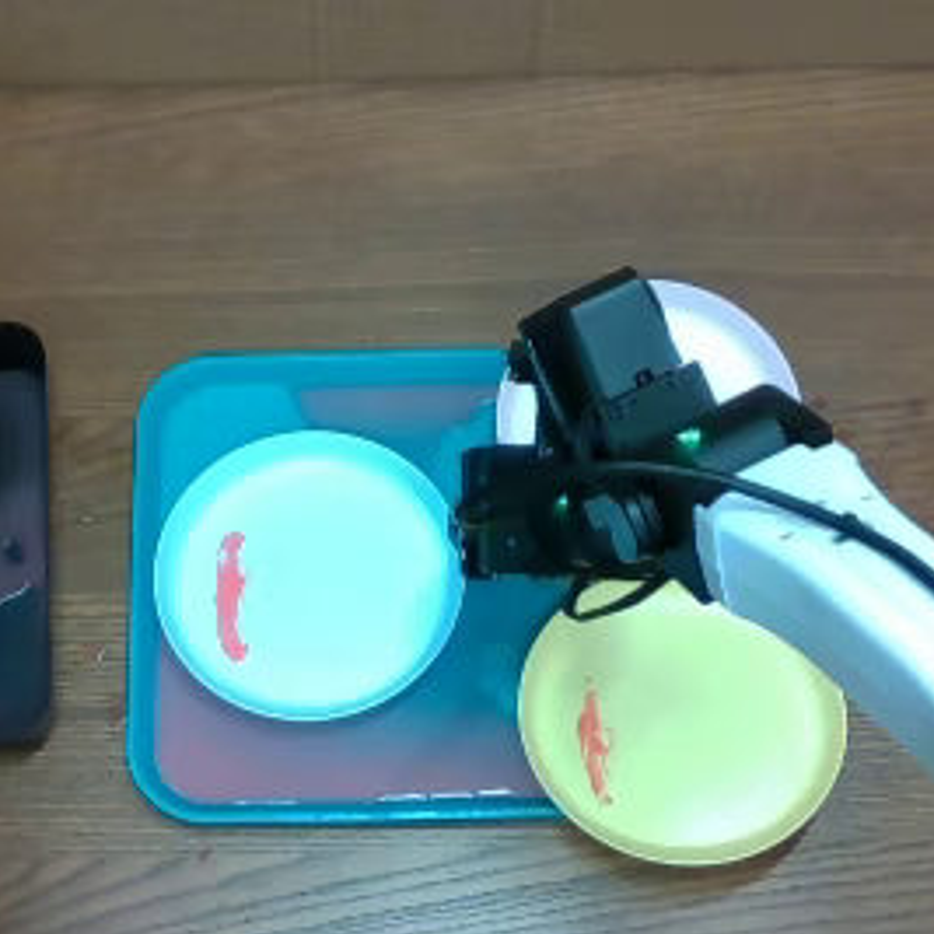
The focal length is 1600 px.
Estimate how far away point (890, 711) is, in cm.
55.0
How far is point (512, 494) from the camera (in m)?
0.799
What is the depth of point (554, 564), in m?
0.805
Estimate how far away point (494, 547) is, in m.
0.795
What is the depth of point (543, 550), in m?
0.803
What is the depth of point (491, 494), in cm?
79.6
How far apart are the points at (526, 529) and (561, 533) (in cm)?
2.7
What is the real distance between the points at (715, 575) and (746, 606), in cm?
1.8
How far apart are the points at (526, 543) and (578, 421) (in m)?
0.100
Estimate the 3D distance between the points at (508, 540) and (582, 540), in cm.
4.7
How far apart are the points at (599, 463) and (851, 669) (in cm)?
20.7
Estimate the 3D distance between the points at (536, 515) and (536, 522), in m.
0.004
